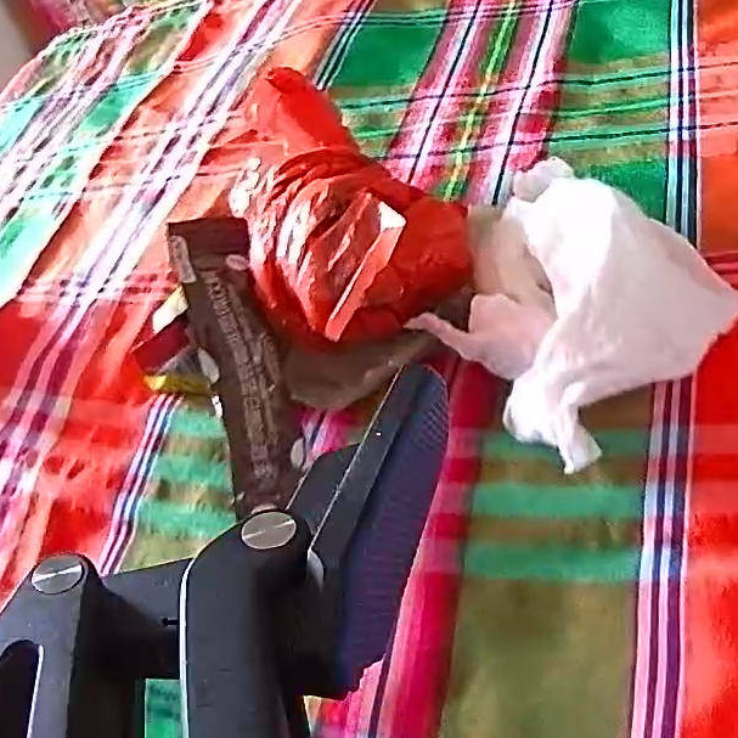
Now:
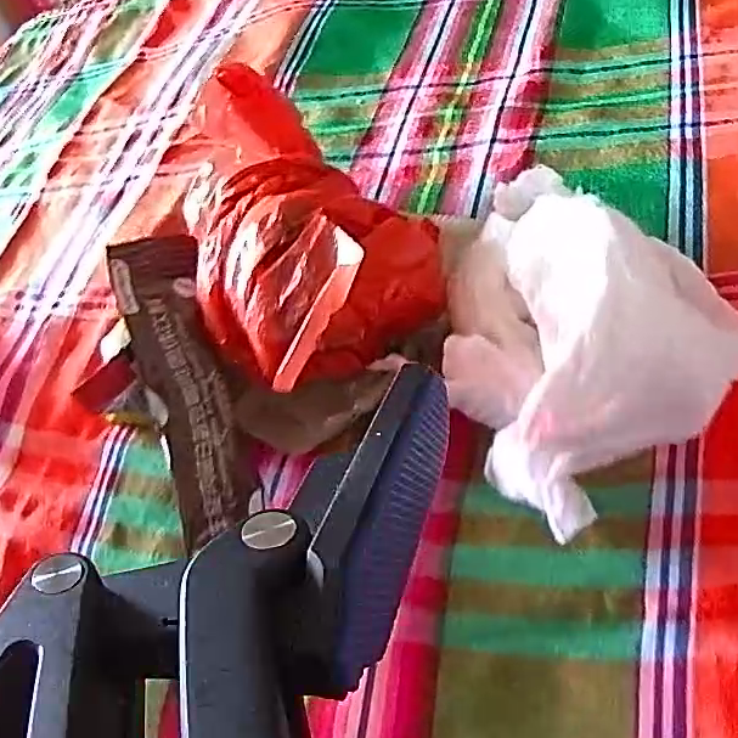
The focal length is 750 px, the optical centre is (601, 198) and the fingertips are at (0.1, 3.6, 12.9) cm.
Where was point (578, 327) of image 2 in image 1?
[586, 281]
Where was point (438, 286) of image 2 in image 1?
[465, 256]
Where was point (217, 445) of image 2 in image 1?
[264, 398]
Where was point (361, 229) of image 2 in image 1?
[400, 205]
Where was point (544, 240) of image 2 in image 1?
[557, 215]
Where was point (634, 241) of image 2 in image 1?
[635, 218]
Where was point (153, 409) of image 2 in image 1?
[205, 368]
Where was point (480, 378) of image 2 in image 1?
[501, 332]
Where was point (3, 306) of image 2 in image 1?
[47, 293]
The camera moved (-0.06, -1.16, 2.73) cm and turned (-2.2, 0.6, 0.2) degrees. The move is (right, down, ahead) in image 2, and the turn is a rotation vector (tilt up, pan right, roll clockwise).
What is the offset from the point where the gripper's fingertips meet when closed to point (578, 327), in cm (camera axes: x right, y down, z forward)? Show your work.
Match in image 1: (586, 281)
Lens distortion: small
With the camera's turn undone = (586, 281) rotated by (2.2, -0.6, -0.2) degrees = (578, 252)
Shift in y = 252 − 327 = -75 px
Pixels from centre = 252 − 198 = 54 px
Depth = (focal length × move down − pixels from centre × move ahead) ÷ shift = (750 × (-1.16) − 54 × 2.73) ÷ (-75) = (-870 − 147.42) ÷ (-75) = -1017.42 ÷ (-75) = 13.6 cm
Right of the camera = (x − centre x) × depth ÷ focal length = (578 − 601) × 13.6 ÷ 750 = -0.4 cm
Down from the camera = (y − centre y) × depth ÷ focal length = (327 − 198) × 13.6 ÷ 750 = 2.3 cm
Offset = (right, down, depth) − fingertips = (-0.4, 2.3, 13.6) − (0.1, 3.6, 12.9) = (-0.5, -1.3, 0.7) cm
Between the fingers? maybe
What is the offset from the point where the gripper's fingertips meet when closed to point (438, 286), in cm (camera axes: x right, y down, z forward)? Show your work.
Match in image 1: (465, 256)
Lens distortion: small
With the camera's turn undone = (465, 256) rotated by (2.2, -0.6, -0.2) degrees = (457, 228)
Shift in y = 228 − 286 = -58 px
Pixels from centre = 228 − 198 = 30 px
Depth = (focal length × move down − pixels from centre × move ahead) ÷ shift = (750 × (-1.16) − 30 × 2.73) ÷ (-58) = (-870 − 81.9) ÷ (-58) = -951.9 ÷ (-58) = 16.4 cm
Right of the camera = (x − centre x) × depth ÷ focal length = (438 − 601) × 16.4 ÷ 750 = -3.6 cm
Down from the camera = (y − centre y) × depth ÷ focal length = (286 − 198) × 16.4 ÷ 750 = 1.9 cm
Offset = (right, down, depth) − fingertips = (-3.6, 1.9, 16.4) − (0.1, 3.6, 12.9) = (-3.7, -1.7, 3.5) cm
Between the fingers? no
